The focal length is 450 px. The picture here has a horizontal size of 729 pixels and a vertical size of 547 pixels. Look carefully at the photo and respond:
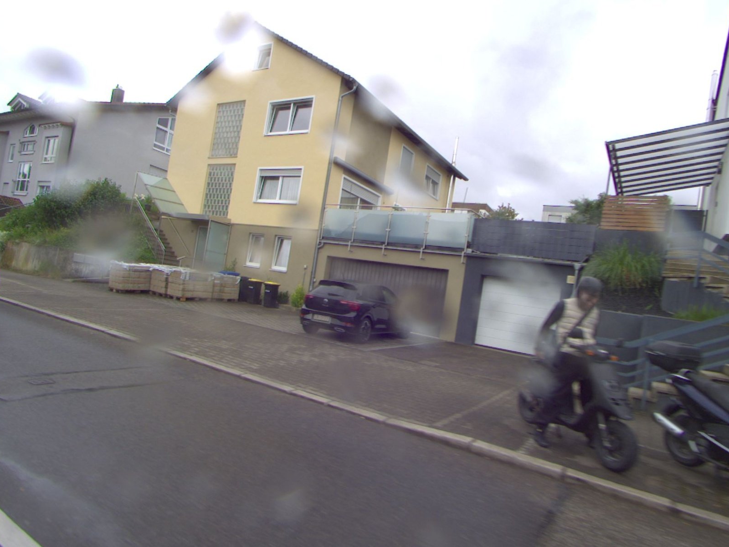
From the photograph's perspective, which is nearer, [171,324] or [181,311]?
[171,324]

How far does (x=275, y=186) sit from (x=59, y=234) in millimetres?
8860

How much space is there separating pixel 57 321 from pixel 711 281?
12855 mm

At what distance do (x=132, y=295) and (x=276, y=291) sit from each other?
15.8 feet

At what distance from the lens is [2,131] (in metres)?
35.2

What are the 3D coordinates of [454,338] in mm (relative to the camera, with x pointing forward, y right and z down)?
(13940, 2806, 1938)

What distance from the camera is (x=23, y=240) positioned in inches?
786

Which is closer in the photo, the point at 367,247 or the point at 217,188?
the point at 367,247

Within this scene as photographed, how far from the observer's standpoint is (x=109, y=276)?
1880 centimetres

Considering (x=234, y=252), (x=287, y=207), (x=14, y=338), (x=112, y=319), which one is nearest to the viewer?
(x=14, y=338)

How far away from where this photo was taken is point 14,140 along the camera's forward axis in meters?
34.0

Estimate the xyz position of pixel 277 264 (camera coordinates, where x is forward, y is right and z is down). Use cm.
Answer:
(1863, -356, -37)

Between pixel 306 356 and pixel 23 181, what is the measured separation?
111 feet

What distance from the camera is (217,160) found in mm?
20929

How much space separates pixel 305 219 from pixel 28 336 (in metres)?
10.7

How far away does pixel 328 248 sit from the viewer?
17.0 m

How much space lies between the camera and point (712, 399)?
422 centimetres

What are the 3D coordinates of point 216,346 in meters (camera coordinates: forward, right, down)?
(8.35, -2.73, 1.29)

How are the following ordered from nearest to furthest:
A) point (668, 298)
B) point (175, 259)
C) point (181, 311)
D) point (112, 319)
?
point (668, 298) → point (112, 319) → point (181, 311) → point (175, 259)

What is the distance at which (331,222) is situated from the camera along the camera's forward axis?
1723 centimetres

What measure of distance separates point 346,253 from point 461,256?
14.6 ft

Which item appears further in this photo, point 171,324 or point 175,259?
point 175,259

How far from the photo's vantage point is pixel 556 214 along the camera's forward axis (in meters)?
41.9
